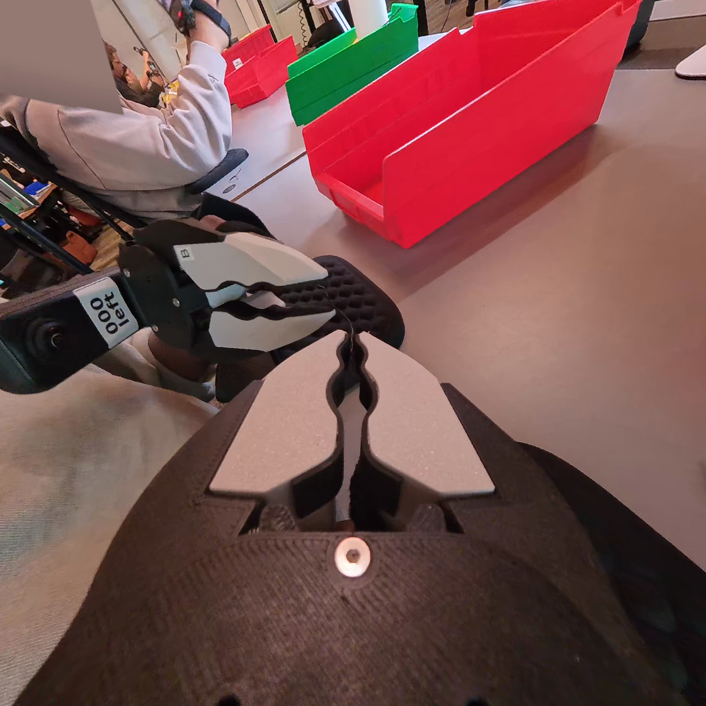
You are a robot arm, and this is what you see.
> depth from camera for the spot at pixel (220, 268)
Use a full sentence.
The spot at pixel (220, 268) sits 16.5 centimetres from the camera.
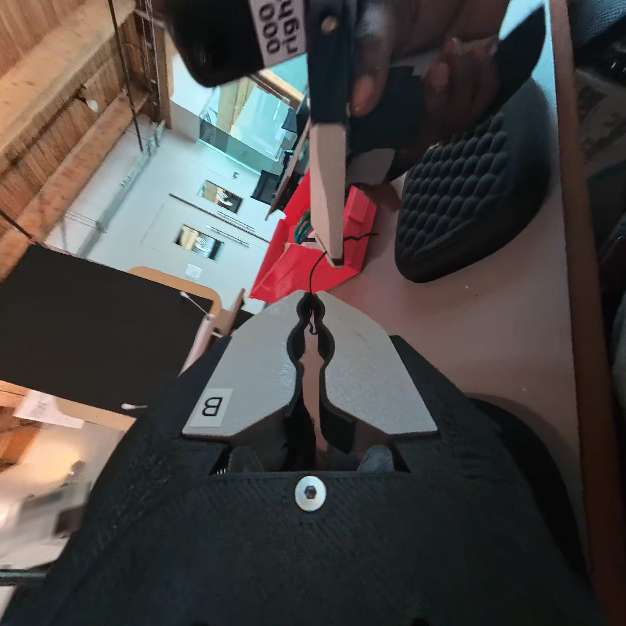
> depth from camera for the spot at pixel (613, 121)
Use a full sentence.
The spot at pixel (613, 121) sits 45.3 centimetres from the camera.
